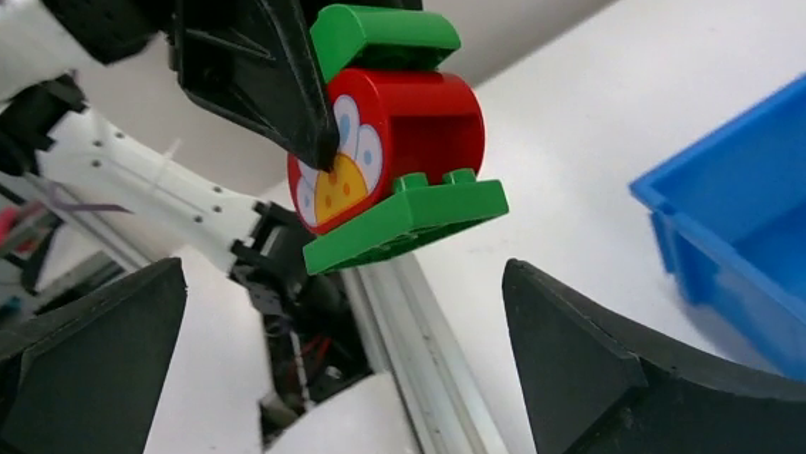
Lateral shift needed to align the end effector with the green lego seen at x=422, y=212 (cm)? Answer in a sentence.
I need to move sideways to line up with the green lego seen at x=422, y=212, and the move is 2.0 centimetres to the right.
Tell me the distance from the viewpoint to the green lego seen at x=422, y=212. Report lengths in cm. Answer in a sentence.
The camera's distance to the green lego seen at x=422, y=212 comes out to 13.3 centimetres.
